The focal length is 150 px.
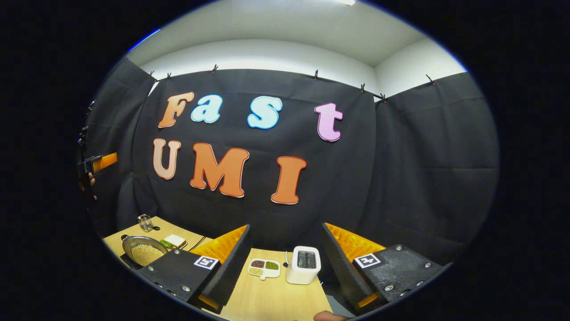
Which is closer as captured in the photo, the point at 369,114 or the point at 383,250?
the point at 383,250

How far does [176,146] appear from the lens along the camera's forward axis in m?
0.625

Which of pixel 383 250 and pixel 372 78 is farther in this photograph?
pixel 372 78

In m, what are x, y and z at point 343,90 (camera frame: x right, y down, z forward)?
(0.337, -0.489, 0.682)

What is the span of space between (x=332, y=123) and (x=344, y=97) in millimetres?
227

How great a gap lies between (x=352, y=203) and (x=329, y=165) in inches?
10.80

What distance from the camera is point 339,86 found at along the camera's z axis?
2.225 ft

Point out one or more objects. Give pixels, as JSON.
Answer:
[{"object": "pot", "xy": [142, 252]}]

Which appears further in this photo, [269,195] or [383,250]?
[269,195]

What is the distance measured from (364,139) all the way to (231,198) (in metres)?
0.779

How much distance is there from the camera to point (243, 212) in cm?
68.4

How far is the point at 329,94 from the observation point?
688 millimetres

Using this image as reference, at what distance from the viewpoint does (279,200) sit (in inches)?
26.58

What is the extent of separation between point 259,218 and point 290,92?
0.772m

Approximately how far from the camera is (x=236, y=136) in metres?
0.636

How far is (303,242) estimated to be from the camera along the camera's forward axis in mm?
709

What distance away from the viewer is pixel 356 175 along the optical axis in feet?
2.198

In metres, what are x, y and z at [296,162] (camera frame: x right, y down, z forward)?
(0.047, -0.010, 0.647)
